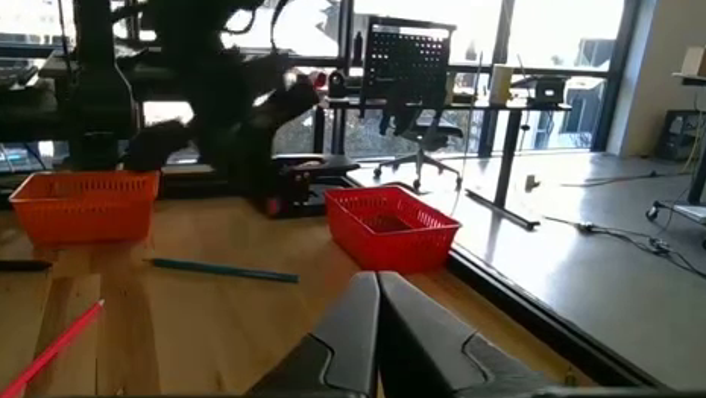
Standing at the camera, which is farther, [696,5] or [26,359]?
[696,5]

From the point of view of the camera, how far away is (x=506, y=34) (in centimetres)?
432.1

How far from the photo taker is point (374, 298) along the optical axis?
0.089 metres

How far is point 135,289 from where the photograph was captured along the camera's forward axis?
0.461 meters

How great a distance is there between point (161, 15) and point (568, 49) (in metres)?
4.973

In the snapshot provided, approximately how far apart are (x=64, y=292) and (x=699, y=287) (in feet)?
9.208

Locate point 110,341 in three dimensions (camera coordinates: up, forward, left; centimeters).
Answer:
(-11.3, 38.2, 19.4)

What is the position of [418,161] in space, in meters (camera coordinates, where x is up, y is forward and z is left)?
(0.281, 3.775, -0.490)

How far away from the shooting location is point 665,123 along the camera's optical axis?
524.5 centimetres

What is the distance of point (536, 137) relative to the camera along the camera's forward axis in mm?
4937

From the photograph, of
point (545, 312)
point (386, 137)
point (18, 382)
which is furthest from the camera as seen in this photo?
point (386, 137)

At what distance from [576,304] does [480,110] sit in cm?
118.3

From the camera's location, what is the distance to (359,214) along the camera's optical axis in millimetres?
637

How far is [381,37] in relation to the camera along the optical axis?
7.862 feet

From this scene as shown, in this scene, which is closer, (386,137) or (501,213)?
(501,213)

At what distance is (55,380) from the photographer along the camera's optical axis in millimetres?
334

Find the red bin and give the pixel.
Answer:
(393, 225)

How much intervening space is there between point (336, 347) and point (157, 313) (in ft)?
1.320
